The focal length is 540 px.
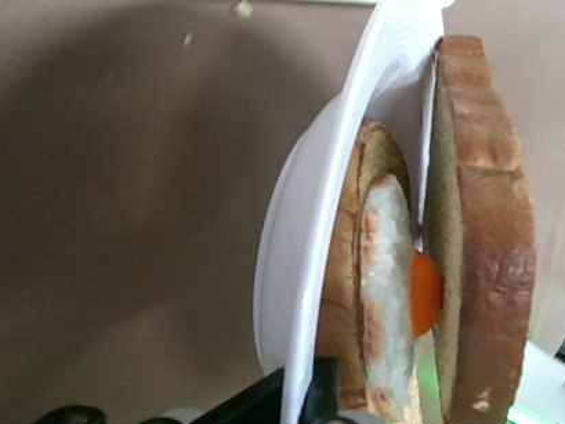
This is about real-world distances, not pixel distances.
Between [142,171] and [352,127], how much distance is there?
0.356 feet

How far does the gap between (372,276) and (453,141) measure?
0.049 m

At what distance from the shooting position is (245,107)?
0.247 meters

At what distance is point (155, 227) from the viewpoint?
228mm

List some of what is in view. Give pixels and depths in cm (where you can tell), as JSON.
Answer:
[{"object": "plate", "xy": [303, 227]}, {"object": "fried egg", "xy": [388, 282], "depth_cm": 17.2}]

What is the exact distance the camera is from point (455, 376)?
0.493ft

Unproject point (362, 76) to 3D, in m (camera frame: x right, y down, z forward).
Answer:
(0.021, -0.036, 0.140)

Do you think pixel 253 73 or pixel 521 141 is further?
pixel 521 141

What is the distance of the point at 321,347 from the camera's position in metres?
0.167

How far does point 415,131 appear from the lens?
227 millimetres

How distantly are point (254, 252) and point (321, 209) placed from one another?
154 millimetres

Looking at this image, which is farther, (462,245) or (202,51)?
(202,51)

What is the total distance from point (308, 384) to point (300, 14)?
183 mm

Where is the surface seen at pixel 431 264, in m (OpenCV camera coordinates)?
(0.054, 0.019, 0.189)

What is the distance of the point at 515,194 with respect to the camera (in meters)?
0.141

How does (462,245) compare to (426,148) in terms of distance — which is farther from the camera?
(426,148)

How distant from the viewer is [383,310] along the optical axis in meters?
0.170

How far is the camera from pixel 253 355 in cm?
29.9
